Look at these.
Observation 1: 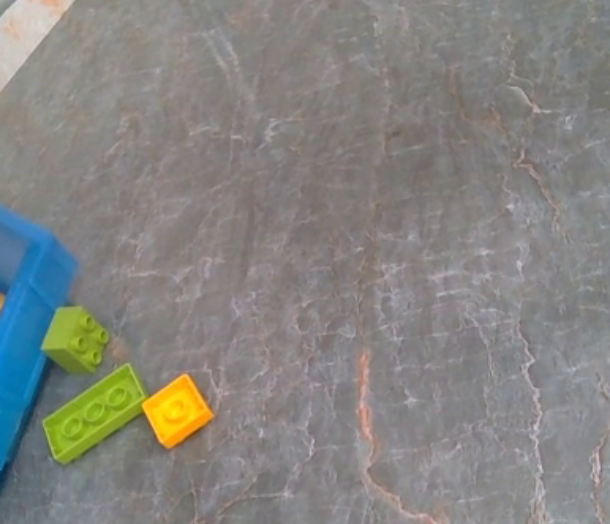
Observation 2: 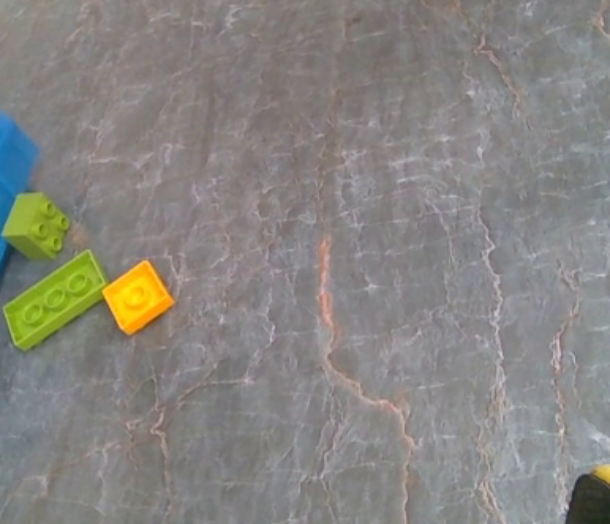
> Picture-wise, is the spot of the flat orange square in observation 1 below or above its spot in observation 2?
below
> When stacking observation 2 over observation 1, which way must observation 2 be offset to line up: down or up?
down
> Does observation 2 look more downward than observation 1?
yes
